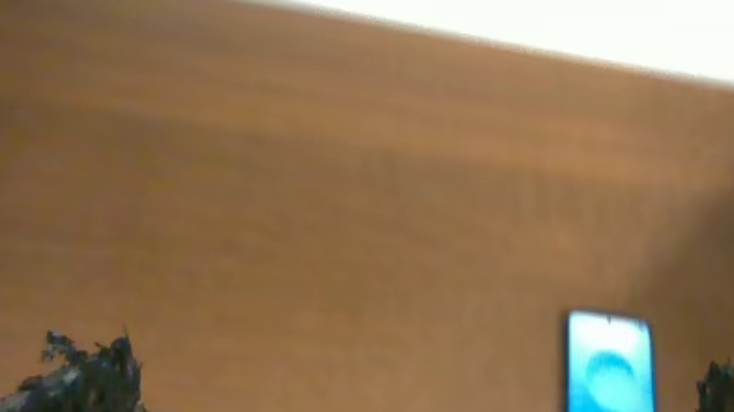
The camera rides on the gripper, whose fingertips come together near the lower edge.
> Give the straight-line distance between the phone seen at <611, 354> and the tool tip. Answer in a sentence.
Measured from the fingertips, the phone seen at <611, 354> is 437 mm away.
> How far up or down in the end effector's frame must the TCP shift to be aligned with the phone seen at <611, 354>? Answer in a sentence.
For the arm to point straight at the phone seen at <611, 354>, its up/down shift in the gripper's own frame is 274 mm down.
